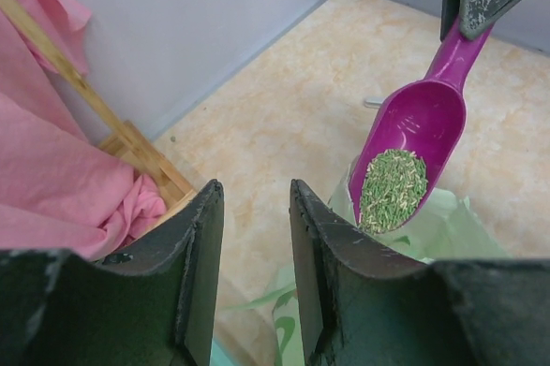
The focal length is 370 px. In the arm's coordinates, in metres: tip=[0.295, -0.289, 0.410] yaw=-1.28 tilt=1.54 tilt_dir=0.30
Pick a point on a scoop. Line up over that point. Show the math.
Scoop: pixel (422, 118)
Going straight down, the gripper lands at: (336, 347)
Offset right in the image ≈ 0.100 m
Offset up in the image ≈ 0.106 m
Image right, in the arm's axes = (cos(yaw), sin(yaw)) = (cos(-1.28), sin(-1.28)) = (0.287, -0.958)
Image up, in the arm's axes = (-sin(yaw), cos(yaw)) = (0.958, 0.287)
Move = offset right × image right + offset up × image up = 0.100 × (0.287, -0.958) + 0.106 × (0.958, 0.287) = (0.130, -0.065) m
Target = tip + move = (0.295, -0.289) + (0.130, -0.065) = (0.425, -0.354) m
Distance to move = √(0.130² + (-0.065)²) = 0.145 m
Lined up before moving (within 0.02 m)? 0.145 ≥ 0.02, so no
